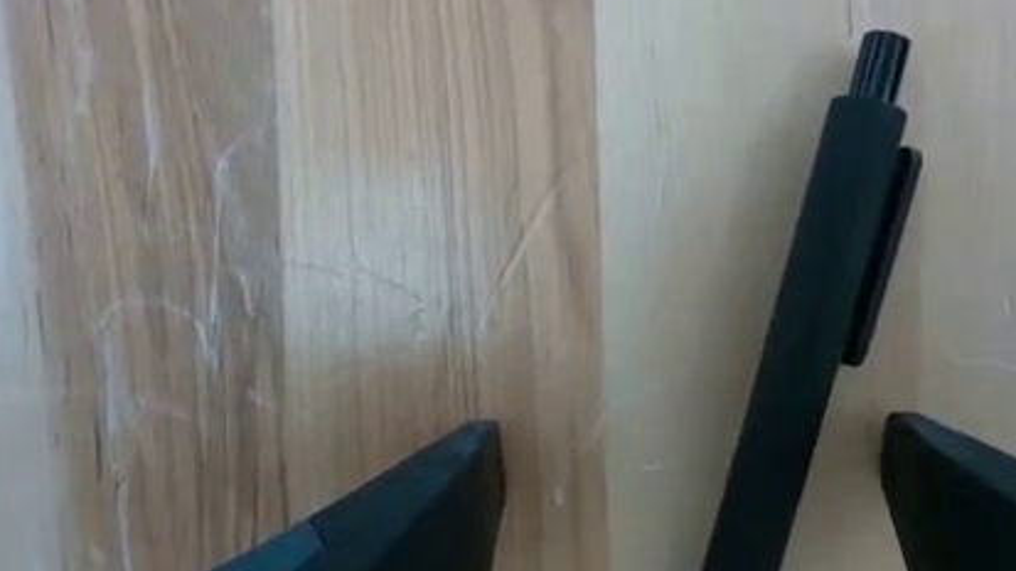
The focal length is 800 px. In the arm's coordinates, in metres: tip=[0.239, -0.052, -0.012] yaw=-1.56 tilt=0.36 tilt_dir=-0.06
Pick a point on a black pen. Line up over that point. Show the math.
Black pen: at (817, 284)
Going straight down, the gripper lands at: (686, 452)
Error right in the picture ≈ 0.016 m
Error up in the picture ≈ 0.022 m
Picture right, in the arm's axes = (cos(yaw), sin(yaw)) = (cos(-1.56), sin(-1.56)) = (0.011, -1.000)
Picture up, in the arm's axes = (-sin(yaw), cos(yaw)) = (1.000, 0.011)
Move = error right · picture right + error up · picture up = 0.016 · (0.011, -1.000) + 0.022 · (1.000, 0.011) = (0.022, -0.016) m
New position = tip + move = (0.239, -0.052) + (0.022, -0.016) = (0.261, -0.068) m
Distance to move = √(0.022² + (-0.016)²) = 0.027 m
Lined up before moving (within 0.02 m)? 0.027 ≥ 0.02, so no
